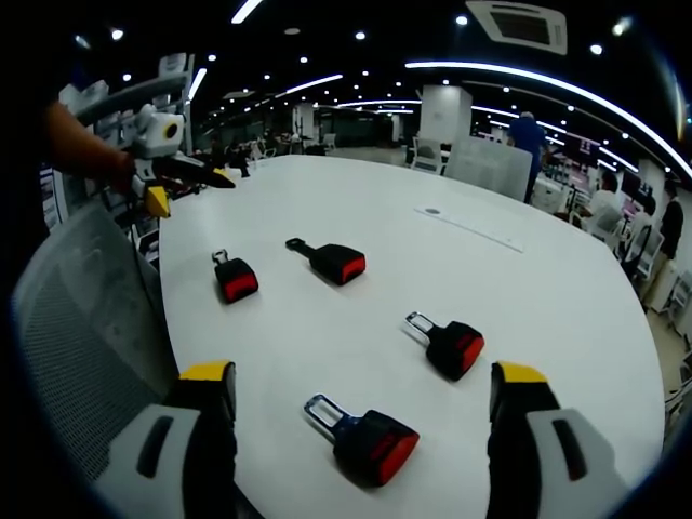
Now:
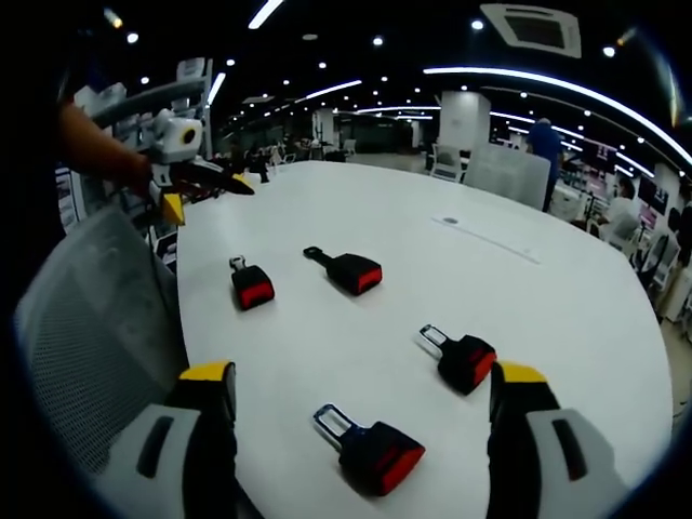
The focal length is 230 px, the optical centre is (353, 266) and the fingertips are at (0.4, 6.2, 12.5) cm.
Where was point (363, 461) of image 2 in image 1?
[358, 452]
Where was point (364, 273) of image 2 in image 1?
[348, 262]
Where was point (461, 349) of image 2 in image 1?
[448, 336]
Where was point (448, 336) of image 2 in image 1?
[434, 323]
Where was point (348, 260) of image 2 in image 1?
[331, 250]
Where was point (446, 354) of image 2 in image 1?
[433, 341]
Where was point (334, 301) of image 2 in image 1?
[319, 291]
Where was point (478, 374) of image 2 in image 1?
[466, 360]
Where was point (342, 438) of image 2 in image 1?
[334, 428]
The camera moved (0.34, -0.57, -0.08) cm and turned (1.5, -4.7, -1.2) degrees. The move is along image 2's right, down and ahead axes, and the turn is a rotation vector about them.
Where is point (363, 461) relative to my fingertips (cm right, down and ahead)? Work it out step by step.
In image 1: (358, 452)
Lens distortion: too large to triangulate
Depth ≈ 10.8 cm
Right of the camera ≈ 0.7 cm
Down from the camera ≈ 12.6 cm
From the fingertips = (right, down, depth) - fingertips = (0.7, 12.6, 10.8) - (0.4, 6.2, 12.5) = (0.3, 6.4, -1.7) cm
Between the fingers? no
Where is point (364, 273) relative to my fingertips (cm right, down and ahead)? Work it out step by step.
In image 1: (348, 262)
Lens distortion: small
With the camera's turn undone = (348, 262) rotated by (-1.5, 4.7, 1.2) degrees = (367, 268)
Parallax in y = 268 - 273 = -5 px, too small to triangulate
Depth ≈ 29.3 cm
Right of the camera = (x - centre x) * depth / focal length = (364 - 353) * 29.3 / 230 = 1.4 cm
Down from the camera = (y - centre y) * depth / focal length = (273 - 266) * 29.3 / 230 = 0.9 cm
From the fingertips = (right, down, depth) - fingertips = (1.4, 0.9, 29.3) - (0.4, 6.2, 12.5) = (1.0, -5.3, 16.8) cm
Between the fingers? no
